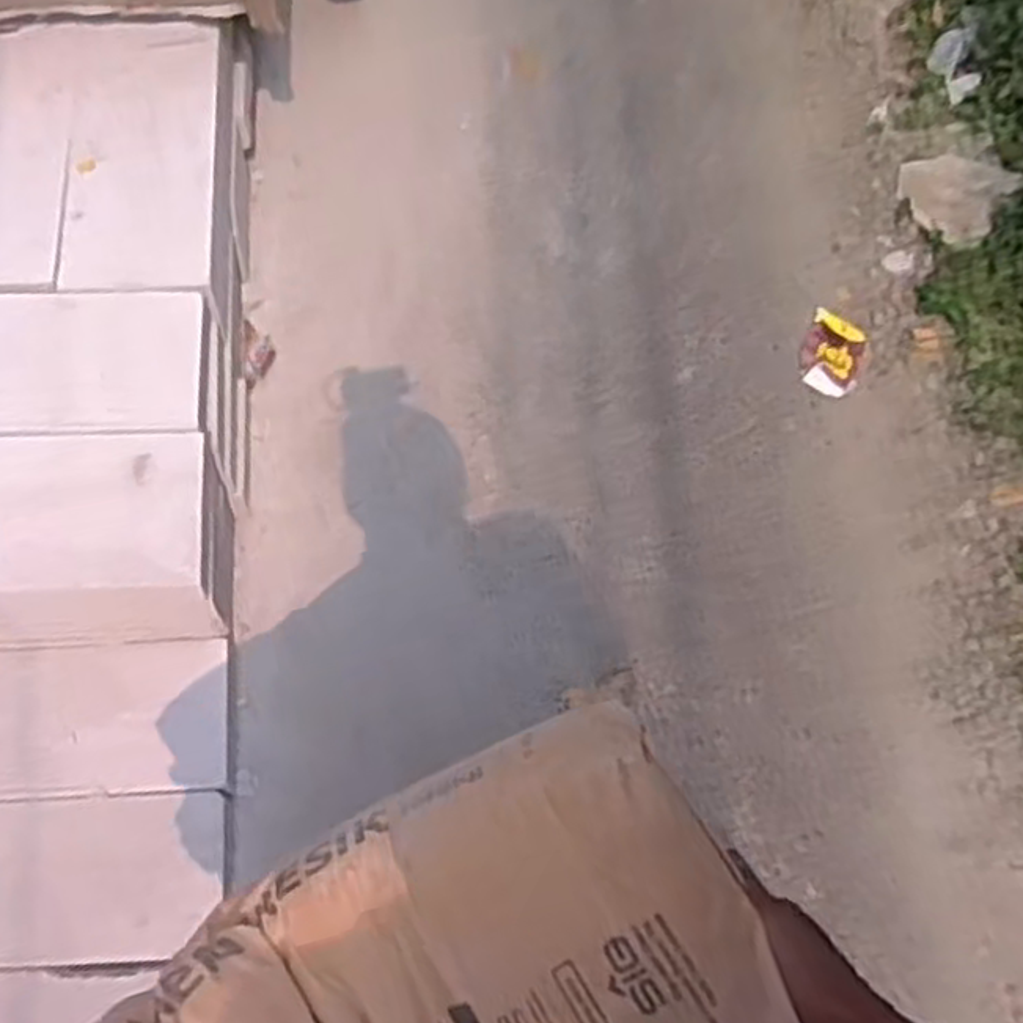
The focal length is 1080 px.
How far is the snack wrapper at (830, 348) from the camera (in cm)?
172.1
